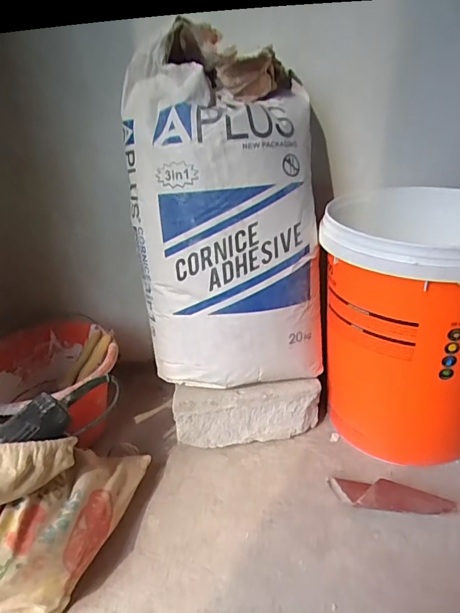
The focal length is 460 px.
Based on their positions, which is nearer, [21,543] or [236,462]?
[21,543]

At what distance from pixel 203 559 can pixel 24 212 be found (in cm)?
62.0

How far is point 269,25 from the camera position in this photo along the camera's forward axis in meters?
0.663

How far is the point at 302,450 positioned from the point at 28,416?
43.5 cm

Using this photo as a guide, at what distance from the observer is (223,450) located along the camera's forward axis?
77.4 centimetres

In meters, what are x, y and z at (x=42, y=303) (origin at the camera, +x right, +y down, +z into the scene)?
(-0.351, -0.005, 0.857)

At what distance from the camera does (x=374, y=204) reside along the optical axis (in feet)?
2.582

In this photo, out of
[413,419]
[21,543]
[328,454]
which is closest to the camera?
[21,543]

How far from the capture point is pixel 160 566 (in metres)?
0.607

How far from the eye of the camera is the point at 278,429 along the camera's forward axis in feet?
2.542

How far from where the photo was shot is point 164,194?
639 millimetres

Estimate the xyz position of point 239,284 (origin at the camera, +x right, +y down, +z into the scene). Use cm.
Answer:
(1.4, -3.2, 66.2)

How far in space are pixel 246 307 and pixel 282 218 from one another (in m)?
0.137

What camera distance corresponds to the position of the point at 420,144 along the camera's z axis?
31.33 inches

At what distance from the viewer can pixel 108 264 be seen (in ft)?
2.911

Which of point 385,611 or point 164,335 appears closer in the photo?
point 385,611

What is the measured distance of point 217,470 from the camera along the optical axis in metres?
0.738

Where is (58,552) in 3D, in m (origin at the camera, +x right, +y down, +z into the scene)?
(-0.200, 0.287, 0.535)

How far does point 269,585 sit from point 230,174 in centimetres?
53.2

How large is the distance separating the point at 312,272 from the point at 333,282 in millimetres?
35

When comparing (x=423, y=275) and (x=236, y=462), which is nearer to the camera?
(x=423, y=275)

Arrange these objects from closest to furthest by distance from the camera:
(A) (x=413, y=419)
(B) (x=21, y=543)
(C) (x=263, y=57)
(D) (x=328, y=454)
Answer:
(B) (x=21, y=543)
(C) (x=263, y=57)
(A) (x=413, y=419)
(D) (x=328, y=454)

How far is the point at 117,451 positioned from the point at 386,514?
411 millimetres
